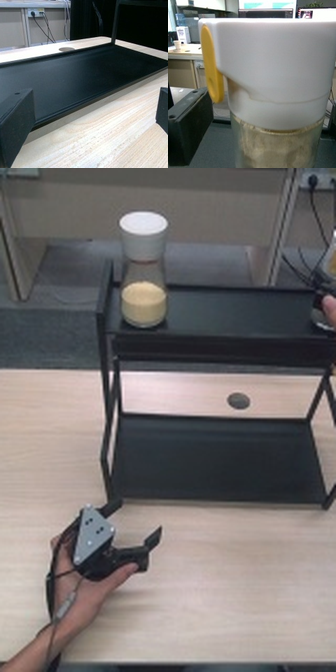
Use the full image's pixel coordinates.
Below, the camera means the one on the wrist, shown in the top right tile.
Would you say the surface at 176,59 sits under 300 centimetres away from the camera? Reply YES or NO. YES.
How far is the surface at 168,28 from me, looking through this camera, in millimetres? Around 3630 millimetres.
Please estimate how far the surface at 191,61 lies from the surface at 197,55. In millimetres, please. Around 86 millimetres.
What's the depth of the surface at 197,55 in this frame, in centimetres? Around 144.6 centimetres.
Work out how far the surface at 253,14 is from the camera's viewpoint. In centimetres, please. Around 165.0 centimetres.
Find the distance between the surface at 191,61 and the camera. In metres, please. Around 1.459 metres.
